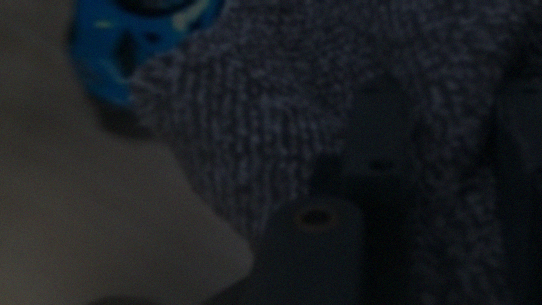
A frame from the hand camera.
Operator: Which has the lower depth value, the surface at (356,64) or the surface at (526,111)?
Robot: surface at (526,111)
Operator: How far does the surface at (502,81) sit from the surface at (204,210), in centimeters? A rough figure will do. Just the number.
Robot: 10
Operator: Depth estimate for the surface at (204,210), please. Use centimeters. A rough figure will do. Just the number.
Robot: 18
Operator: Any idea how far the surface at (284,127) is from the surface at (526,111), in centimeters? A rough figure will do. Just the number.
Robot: 4
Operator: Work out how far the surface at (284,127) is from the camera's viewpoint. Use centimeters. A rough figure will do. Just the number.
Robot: 10
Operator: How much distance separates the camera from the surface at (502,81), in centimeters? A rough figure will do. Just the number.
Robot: 9
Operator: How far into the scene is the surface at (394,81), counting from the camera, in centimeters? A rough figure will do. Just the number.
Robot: 10
